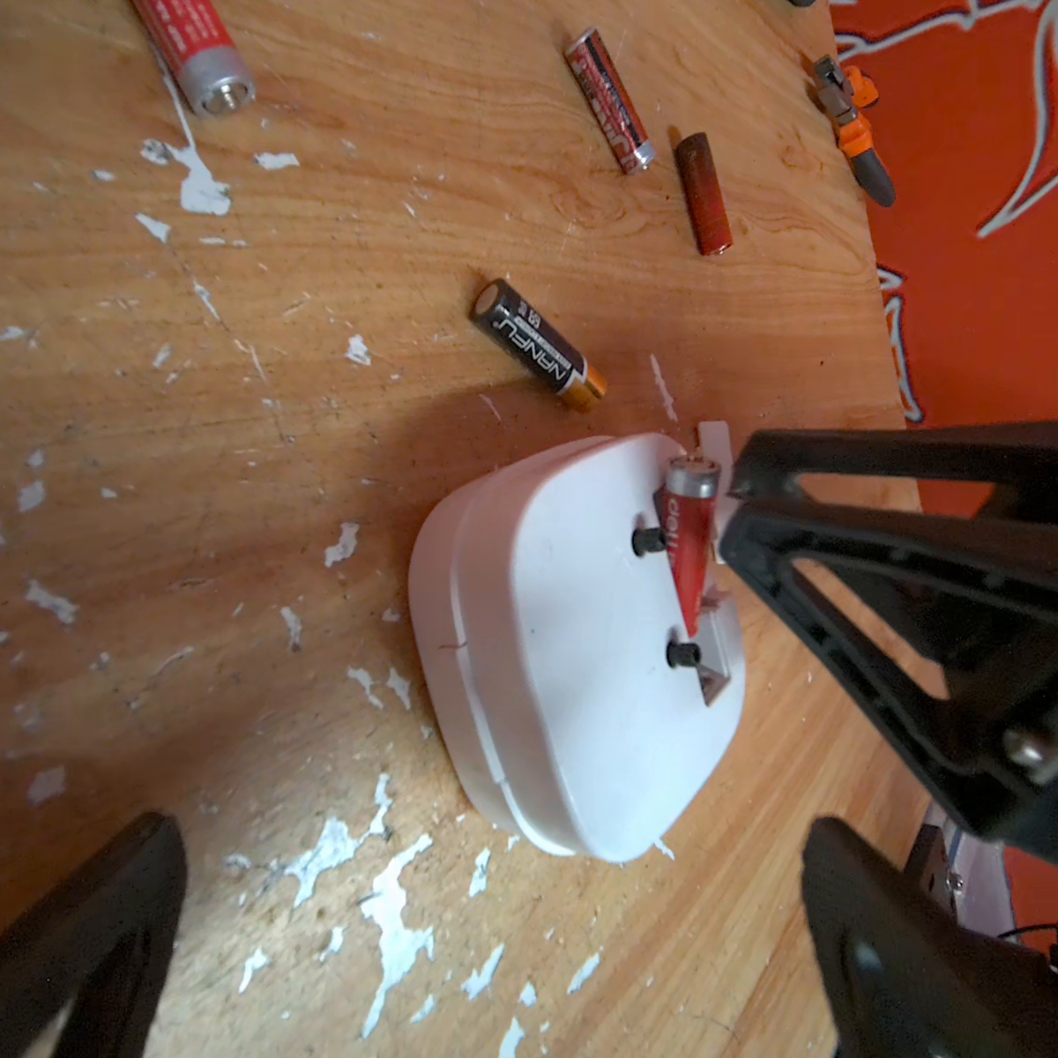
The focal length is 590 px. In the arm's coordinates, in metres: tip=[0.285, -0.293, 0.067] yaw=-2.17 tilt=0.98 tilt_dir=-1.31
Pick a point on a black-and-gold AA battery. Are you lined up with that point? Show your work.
Black-and-gold AA battery: at (505, 317)
Spot straight below the gripper: (349, 793)
Error right in the picture ≈ 0.032 m
Error up in the picture ≈ 0.114 m
Picture right, in the arm's axes = (cos(yaw), sin(yaw)) = (cos(-2.17), sin(-2.17)) = (-0.564, -0.826)
Picture up, in the arm's axes = (-sin(yaw), cos(yaw)) = (0.826, -0.564)
Move = error right × picture right + error up × picture up = 0.032 × (-0.564, -0.826) + 0.114 × (0.826, -0.564) = (0.076, -0.091) m
Goal = tip + move = (0.285, -0.293) + (0.076, -0.091) = (0.361, -0.384) m
Length of the move = √(0.076² + (-0.091)²) = 0.119 m
Lined up (within 0.02 m)? 0.119 ≥ 0.02, so no
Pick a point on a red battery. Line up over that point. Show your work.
Red battery: at (693, 475)
Spot straight below the gripper: (349, 793)
Error right in the picture ≈ 0.068 m
Error up in the picture ≈ 0.071 m
Picture right, in the arm's axes = (cos(yaw), sin(yaw)) = (cos(-2.17), sin(-2.17)) = (-0.564, -0.826)
Picture up, in the arm's axes = (-sin(yaw), cos(yaw)) = (0.826, -0.564)
Move = error right × picture right + error up × picture up = 0.068 × (-0.564, -0.826) + 0.071 × (0.826, -0.564) = (0.020, -0.096) m
Goal = tip + move = (0.285, -0.293) + (0.020, -0.096) = (0.305, -0.389) m
Length of the move = √(0.020² + (-0.096)²) = 0.098 m
Already lined up (within 0.02 m)? 0.098 ≥ 0.02, so no
